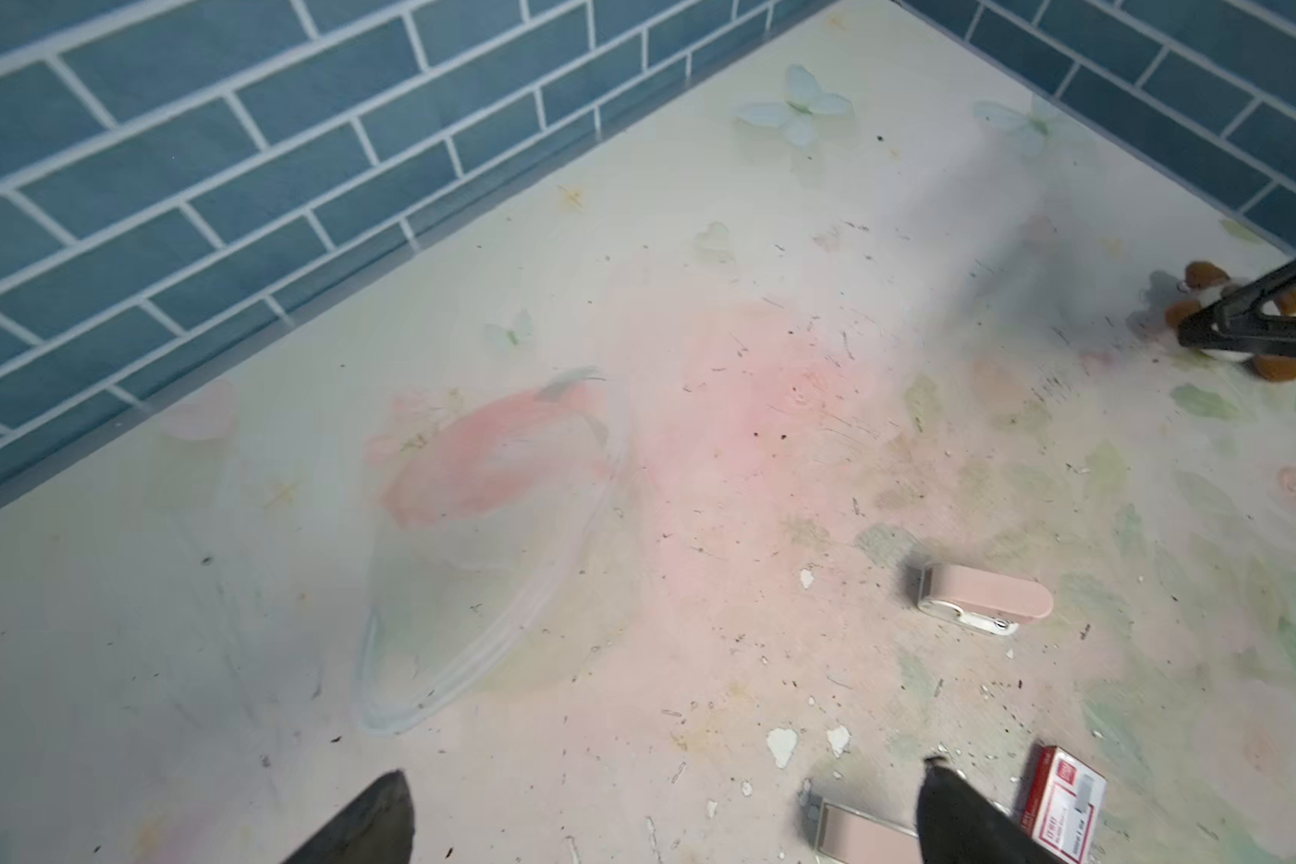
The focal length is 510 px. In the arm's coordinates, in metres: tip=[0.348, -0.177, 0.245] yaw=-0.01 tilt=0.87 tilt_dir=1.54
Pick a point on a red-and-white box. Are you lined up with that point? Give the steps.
Red-and-white box: at (1064, 801)
Spot straight below the gripper: (645, 751)
Error right in the image ~ 0.243 m
Error up in the image ~ -0.027 m
Image right, in the arm's axes = (cos(yaw), sin(yaw)) = (cos(-0.01), sin(-0.01)) = (1.000, -0.010)
Image up, in the arm's axes = (-sin(yaw), cos(yaw)) = (0.010, 1.000)
Move = error right * image right + error up * image up = 0.243 * (1.000, -0.010) + (-0.027) * (0.010, 1.000) = (0.243, -0.029) m
Goal = tip + move = (0.348, -0.177) + (0.243, -0.029) = (0.591, -0.206) m
Length of the move = sqrt(0.243**2 + (-0.029)**2) = 0.245 m
Lined up (within 0.02 m)? 0.245 >= 0.02, so no
